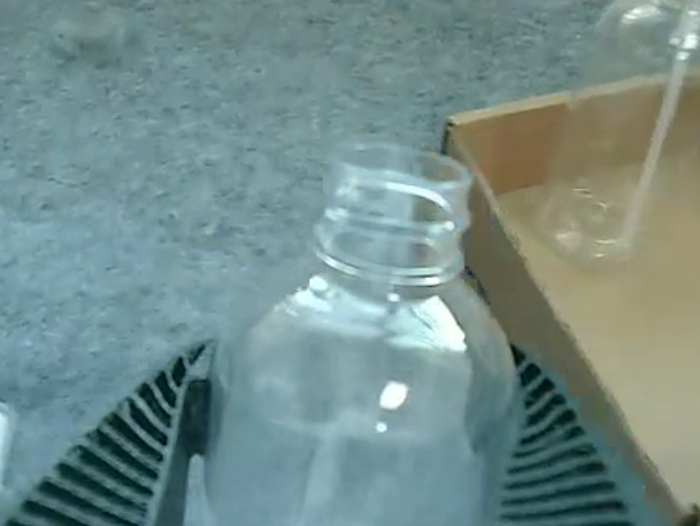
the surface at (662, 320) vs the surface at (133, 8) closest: The surface at (662, 320)
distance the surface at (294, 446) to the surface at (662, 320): 18.7 cm
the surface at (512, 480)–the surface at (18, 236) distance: 23.9 cm
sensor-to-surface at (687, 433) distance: 22.7 cm
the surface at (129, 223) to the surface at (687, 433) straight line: 20.6 cm
